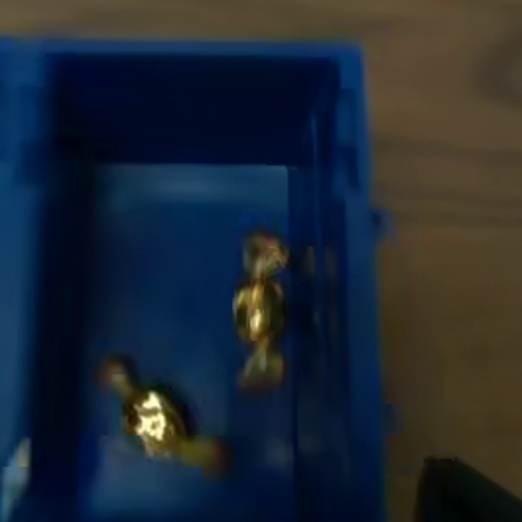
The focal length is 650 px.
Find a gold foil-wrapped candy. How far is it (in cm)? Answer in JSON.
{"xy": [152, 414], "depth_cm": 23.0}
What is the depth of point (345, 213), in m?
0.175
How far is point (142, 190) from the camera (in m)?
0.254
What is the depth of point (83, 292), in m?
0.244
